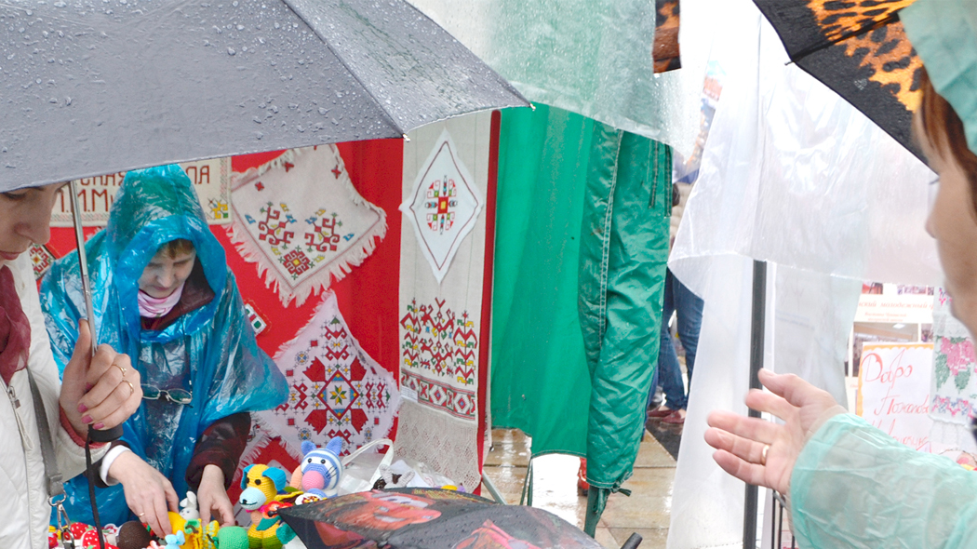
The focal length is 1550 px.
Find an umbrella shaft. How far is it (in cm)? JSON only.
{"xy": [82, 261], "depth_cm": 215.7}
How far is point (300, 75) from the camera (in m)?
1.736
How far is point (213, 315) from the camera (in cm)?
355.0
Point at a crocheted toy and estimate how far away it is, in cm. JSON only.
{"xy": [263, 506], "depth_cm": 312.6}
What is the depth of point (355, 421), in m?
4.263
